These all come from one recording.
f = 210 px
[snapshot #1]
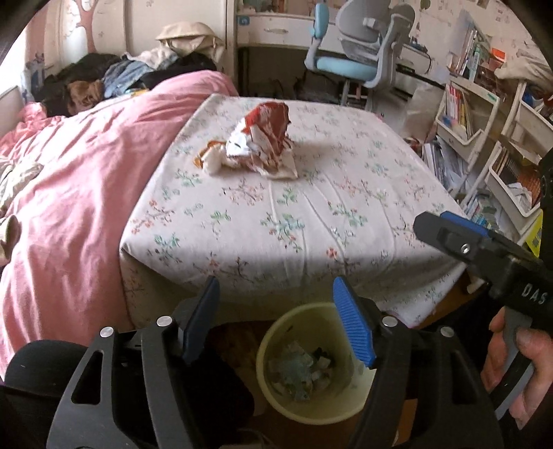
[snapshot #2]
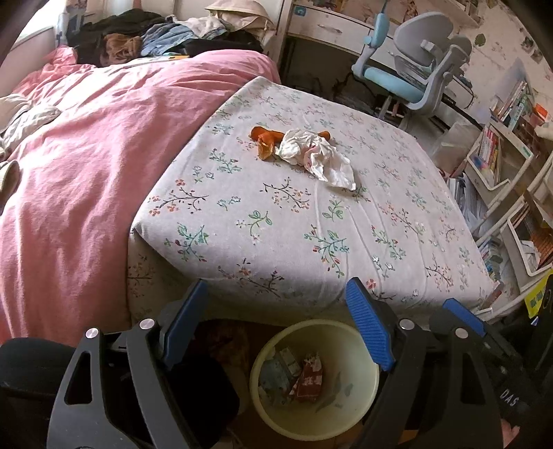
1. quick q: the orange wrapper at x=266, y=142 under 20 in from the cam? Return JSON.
{"result": true}
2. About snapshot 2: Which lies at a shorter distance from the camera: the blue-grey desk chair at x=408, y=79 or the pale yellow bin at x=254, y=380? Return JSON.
{"result": "pale yellow bin"}
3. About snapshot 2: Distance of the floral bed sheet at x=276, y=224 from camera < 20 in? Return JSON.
{"result": true}
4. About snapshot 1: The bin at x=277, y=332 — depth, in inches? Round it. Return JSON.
{"result_in": 12}
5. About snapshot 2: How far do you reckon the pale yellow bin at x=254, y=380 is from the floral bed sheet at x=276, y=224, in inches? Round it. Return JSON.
{"result_in": 9}
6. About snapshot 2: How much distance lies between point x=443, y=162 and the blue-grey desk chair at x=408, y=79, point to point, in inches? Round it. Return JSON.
{"result_in": 18}
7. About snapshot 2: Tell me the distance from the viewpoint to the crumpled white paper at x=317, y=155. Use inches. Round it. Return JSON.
{"result_in": 10}
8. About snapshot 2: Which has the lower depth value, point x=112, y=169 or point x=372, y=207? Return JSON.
{"result": "point x=112, y=169"}
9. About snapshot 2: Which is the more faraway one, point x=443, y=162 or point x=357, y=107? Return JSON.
{"result": "point x=357, y=107"}
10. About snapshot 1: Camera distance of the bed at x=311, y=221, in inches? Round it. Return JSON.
{"result_in": 9}
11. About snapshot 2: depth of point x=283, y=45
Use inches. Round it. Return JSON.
{"result_in": 34}
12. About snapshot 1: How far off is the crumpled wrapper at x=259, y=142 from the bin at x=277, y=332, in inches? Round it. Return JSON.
{"result_in": 11}
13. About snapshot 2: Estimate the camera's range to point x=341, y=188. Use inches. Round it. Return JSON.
{"result_in": 10}
